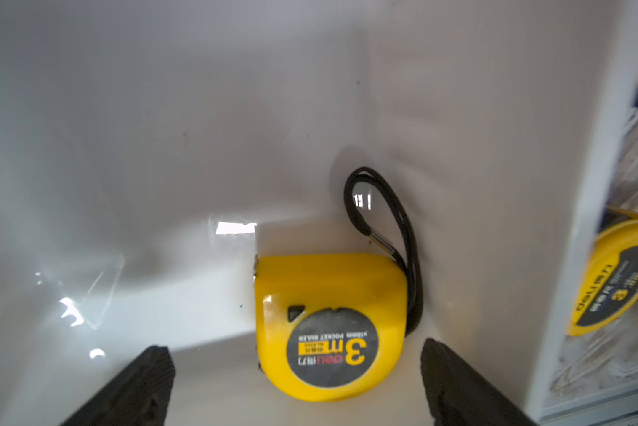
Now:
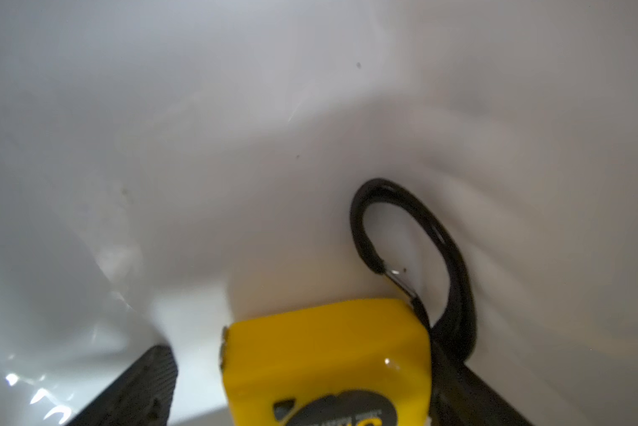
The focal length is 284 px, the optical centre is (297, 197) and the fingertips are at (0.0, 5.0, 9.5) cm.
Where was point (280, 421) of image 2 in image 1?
[292, 323]
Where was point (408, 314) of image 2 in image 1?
[389, 262]
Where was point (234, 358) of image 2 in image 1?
[263, 272]
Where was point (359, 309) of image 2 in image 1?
[352, 258]
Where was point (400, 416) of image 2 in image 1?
[381, 342]
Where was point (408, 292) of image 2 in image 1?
[388, 248]
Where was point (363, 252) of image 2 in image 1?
[353, 217]
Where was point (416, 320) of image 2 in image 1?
[395, 266]
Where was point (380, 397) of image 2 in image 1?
[367, 321]
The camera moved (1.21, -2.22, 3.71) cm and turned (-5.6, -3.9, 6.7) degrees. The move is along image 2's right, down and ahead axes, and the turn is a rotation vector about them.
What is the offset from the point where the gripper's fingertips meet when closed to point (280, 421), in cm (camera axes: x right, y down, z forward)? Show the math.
In image 1: (292, 323)
Lens distortion: small
Corrected for the turn = (292, 323) rotated by (5.6, 3.9, -6.7) degrees = (324, 290)
Parallax in y = 290 - 421 = -131 px
Pixels from centre = 290 - 197 = 93 px
Depth = (focal length * move down - pixels from centre * move ahead) / parallax = (284 * (-2.22) - 93 * 3.71) / (-131) = (-630.48 - 345.03) / (-131) = -975.51 / (-131) = 7.4 cm
Right of the camera: about -0.4 cm
Down from the camera: about 5.5 cm
From the fingertips = (right, down, depth) - fingertips = (-0.4, 5.5, 7.4) - (0.0, 5.0, 9.5) = (-0.4, 0.5, -2.1) cm
Would closing now pinch that exact spot? yes
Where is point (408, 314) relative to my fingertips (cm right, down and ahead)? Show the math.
In image 1: (389, 262)
Lens distortion: small
Corrected for the turn = (389, 262) rotated by (5.6, 3.9, -6.7) degrees = (415, 222)
Parallax in y = 222 - 314 = -92 px
Pixels from centre = 222 - 197 = 25 px
Depth = (focal length * move down - pixels from centre * move ahead) / parallax = (284 * (-2.22) - 25 * 3.71) / (-92) = (-630.48 - 92.75) / (-92) = -723.23 / (-92) = 7.9 cm
Right of the camera: about 3.1 cm
Down from the camera: about 3.0 cm
From the fingertips = (right, down, depth) - fingertips = (3.1, 3.0, 7.9) - (0.0, 5.0, 9.5) = (3.1, -2.0, -1.6) cm
Would closing now pinch that exact spot? no
